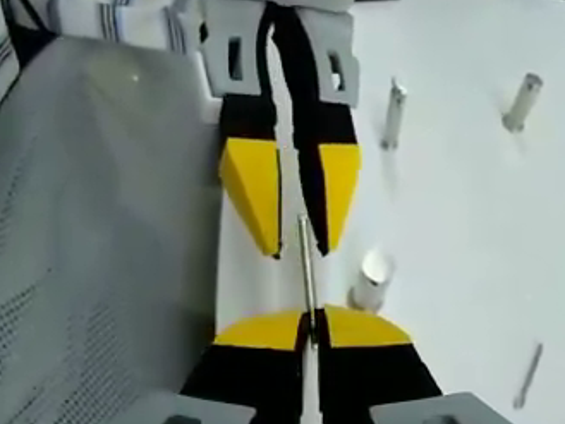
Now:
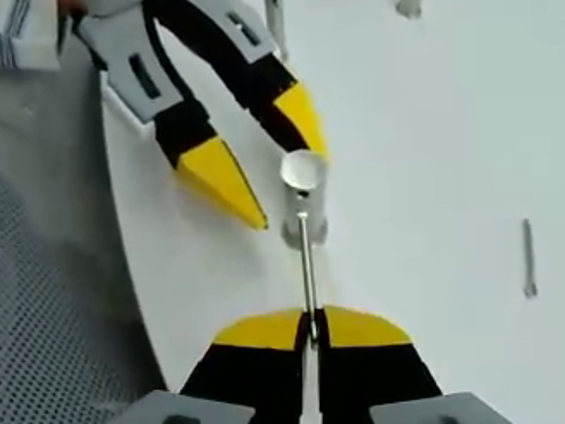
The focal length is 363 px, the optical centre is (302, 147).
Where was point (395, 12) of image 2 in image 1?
[501, 123]
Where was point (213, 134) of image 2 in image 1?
moved
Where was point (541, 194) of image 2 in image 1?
[563, 326]
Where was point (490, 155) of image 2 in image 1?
[534, 281]
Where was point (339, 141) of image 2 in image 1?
[415, 235]
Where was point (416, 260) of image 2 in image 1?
[440, 350]
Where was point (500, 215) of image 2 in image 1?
[521, 334]
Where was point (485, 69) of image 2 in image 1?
[560, 199]
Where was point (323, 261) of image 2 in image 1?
hidden
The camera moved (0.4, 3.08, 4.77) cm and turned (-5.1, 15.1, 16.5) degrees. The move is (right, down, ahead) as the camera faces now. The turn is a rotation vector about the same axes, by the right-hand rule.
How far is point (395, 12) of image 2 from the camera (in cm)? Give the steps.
Match in image 1: (501, 123)
Lens distortion: too large to triangulate
Estimated depth ≈ 33.4 cm
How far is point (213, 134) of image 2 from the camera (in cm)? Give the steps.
Match in image 1: it moved, so can't triangulate
Estimated depth ≈ 15.7 cm
